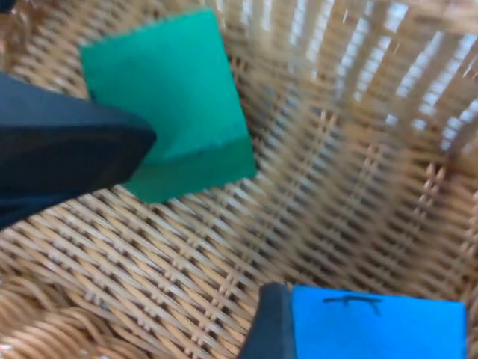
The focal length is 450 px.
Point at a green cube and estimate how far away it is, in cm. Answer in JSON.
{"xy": [163, 72], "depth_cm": 15.5}
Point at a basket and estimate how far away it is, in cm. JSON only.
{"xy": [357, 90], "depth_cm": 18.8}
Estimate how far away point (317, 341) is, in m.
0.133
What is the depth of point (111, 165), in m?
0.126
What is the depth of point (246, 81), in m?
0.208
